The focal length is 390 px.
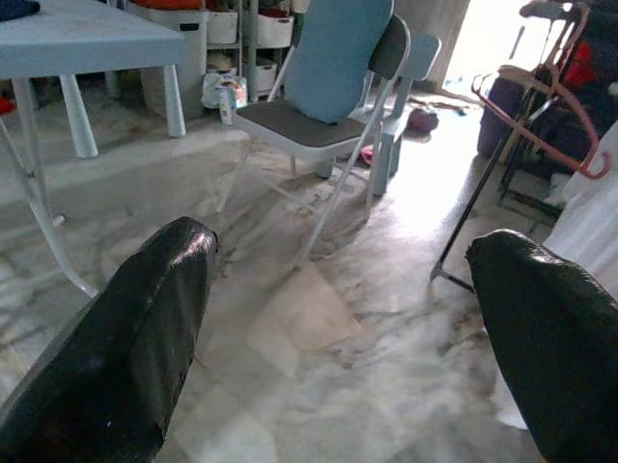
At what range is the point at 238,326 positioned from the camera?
106.2 cm

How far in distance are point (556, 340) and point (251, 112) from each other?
1245 mm

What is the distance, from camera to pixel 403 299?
4.025 ft

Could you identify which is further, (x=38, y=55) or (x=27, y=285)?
(x=27, y=285)

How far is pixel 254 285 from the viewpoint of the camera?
1.190 m

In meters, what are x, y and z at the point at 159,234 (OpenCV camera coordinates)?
(-0.032, 0.002, 0.084)

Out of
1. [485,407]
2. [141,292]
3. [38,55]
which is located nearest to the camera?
[141,292]

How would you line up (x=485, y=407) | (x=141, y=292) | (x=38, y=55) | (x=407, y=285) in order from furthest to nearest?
1. (x=407, y=285)
2. (x=485, y=407)
3. (x=38, y=55)
4. (x=141, y=292)

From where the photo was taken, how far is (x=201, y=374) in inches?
36.98

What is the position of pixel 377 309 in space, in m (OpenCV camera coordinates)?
(0.204, 0.243, 1.178)

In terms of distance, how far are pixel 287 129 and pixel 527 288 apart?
112.8cm

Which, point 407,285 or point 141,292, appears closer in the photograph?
point 141,292

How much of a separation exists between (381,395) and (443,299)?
0.431 metres

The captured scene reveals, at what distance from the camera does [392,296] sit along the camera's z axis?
1.233 m

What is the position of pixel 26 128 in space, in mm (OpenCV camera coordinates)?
(-581, -204, 810)

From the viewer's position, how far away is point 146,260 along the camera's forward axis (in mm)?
74

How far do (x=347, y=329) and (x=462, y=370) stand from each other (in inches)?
12.64

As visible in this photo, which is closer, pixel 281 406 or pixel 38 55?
pixel 38 55

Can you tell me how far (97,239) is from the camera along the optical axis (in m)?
1.262

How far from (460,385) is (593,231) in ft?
1.766

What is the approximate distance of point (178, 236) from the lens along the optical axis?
0.274 ft

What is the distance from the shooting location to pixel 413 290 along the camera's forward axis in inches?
49.85
